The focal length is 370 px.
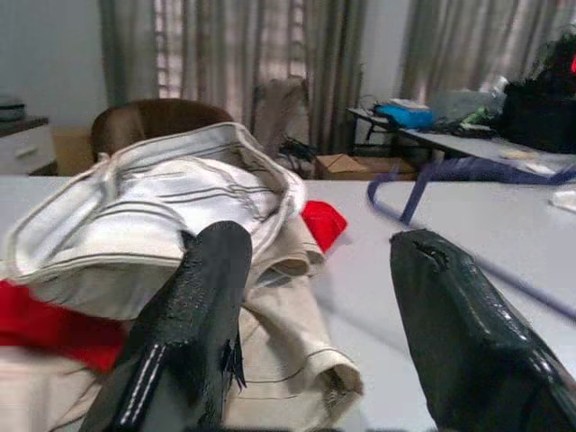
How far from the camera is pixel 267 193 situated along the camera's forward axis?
308mm

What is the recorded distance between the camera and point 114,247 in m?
0.196

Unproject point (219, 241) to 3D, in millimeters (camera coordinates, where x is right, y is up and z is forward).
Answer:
(-17, -6, 87)

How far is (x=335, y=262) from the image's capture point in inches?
17.60

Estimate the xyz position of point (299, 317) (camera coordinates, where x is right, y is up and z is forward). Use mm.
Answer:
(8, -79, 290)

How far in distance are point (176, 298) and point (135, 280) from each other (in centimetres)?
16.1

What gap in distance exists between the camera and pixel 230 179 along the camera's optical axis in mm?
304

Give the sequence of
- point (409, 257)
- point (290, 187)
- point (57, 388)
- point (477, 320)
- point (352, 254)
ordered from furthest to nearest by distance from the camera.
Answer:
point (352, 254) > point (290, 187) > point (57, 388) > point (409, 257) > point (477, 320)

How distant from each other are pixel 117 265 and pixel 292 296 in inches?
6.15

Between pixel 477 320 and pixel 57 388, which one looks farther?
pixel 57 388

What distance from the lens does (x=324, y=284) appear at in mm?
401

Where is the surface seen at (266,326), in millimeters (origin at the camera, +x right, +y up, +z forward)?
(-18, -84, 282)

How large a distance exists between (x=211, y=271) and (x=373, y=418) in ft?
0.742

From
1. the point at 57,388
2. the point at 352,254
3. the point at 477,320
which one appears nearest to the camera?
the point at 477,320

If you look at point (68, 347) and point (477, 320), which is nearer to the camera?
point (477, 320)

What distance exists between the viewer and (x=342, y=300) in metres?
0.376

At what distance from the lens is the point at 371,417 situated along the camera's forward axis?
24.8 centimetres

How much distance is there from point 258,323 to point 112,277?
0.119m

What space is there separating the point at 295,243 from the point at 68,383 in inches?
7.74

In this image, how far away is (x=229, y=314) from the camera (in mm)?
76

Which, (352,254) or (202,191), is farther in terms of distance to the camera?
(352,254)

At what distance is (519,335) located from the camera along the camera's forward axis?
61 millimetres

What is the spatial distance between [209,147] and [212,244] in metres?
0.350
